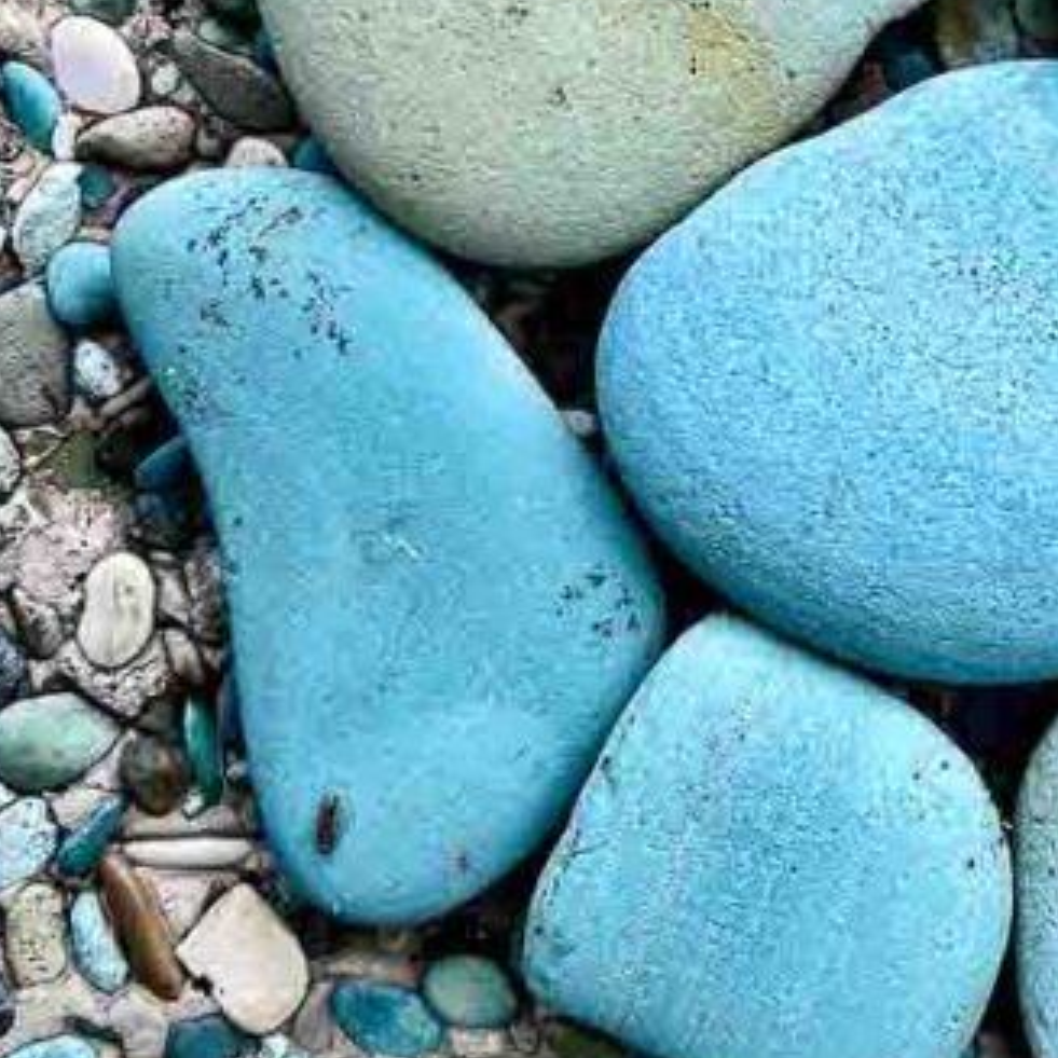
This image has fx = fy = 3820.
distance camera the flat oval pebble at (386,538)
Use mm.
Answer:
The flat oval pebble at (386,538) appears at a camera distance of 538 millimetres.
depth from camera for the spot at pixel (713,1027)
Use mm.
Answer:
In camera coordinates, the spot at pixel (713,1027) has a depth of 542 millimetres.
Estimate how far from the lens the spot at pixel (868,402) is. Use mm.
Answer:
The camera sees the spot at pixel (868,402) at a depth of 528 millimetres.
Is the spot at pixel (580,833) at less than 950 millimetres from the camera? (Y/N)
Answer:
Y
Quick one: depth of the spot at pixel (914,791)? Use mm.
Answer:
From where the picture was taken, the spot at pixel (914,791) is about 540 millimetres away.
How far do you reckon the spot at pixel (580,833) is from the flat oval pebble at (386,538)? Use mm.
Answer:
Measured in 3D, the distance from the spot at pixel (580,833) to the flat oval pebble at (386,538) is 50 millimetres.
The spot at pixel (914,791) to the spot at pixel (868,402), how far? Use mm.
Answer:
The distance of the spot at pixel (914,791) from the spot at pixel (868,402) is about 57 millimetres.
